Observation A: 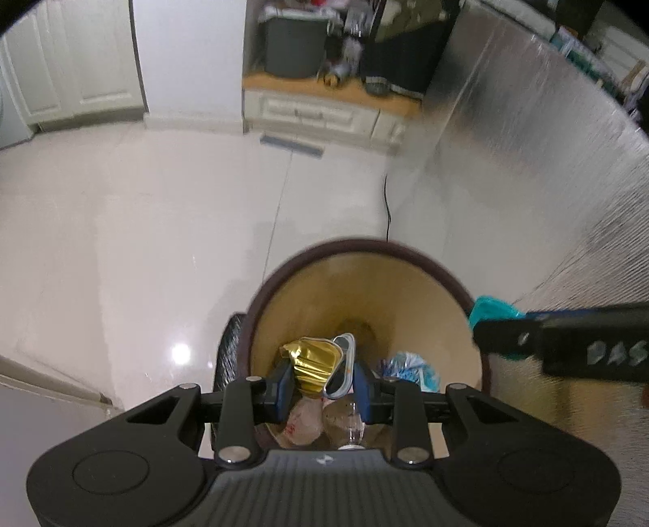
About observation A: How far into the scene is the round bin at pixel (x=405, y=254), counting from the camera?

309 mm

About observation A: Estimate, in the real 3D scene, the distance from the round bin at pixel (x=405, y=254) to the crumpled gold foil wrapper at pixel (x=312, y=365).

202 mm

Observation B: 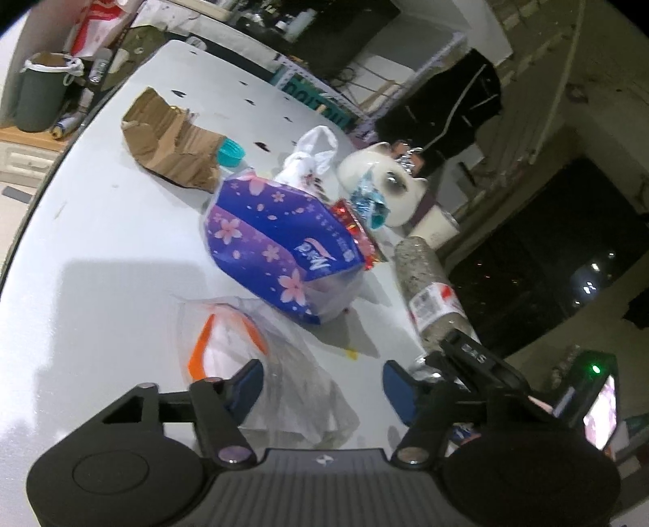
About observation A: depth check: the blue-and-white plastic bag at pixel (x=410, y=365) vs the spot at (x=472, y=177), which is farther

the spot at (x=472, y=177)

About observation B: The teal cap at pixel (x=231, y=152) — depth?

304 mm

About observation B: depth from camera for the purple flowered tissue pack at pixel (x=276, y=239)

197 mm

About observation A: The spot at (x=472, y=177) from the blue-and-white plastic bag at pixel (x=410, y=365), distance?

372 mm

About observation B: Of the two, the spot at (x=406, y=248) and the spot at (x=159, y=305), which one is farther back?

the spot at (x=406, y=248)

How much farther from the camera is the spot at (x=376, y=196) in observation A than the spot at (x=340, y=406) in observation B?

831 mm

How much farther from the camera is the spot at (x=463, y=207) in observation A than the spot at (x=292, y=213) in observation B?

322 mm

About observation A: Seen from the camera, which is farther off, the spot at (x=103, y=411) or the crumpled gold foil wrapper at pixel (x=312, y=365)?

the spot at (x=103, y=411)

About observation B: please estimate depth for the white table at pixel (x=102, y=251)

144 mm

